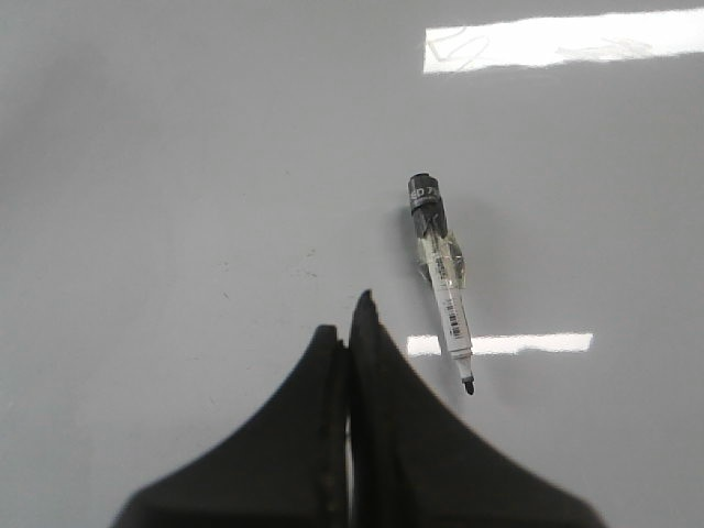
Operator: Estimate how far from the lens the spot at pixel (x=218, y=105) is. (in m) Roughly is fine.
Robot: Around 0.39 m.
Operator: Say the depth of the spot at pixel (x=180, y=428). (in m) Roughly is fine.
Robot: The camera is 0.34 m from the spot at pixel (x=180, y=428).
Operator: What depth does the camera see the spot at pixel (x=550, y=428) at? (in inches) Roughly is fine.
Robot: The camera is 13 in from the spot at pixel (x=550, y=428).
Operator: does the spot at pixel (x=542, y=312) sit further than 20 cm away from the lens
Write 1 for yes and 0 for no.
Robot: 1
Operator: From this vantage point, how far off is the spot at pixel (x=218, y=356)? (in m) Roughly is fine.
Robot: About 0.35 m from the camera.
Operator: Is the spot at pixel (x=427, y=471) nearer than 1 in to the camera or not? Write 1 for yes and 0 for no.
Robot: 0
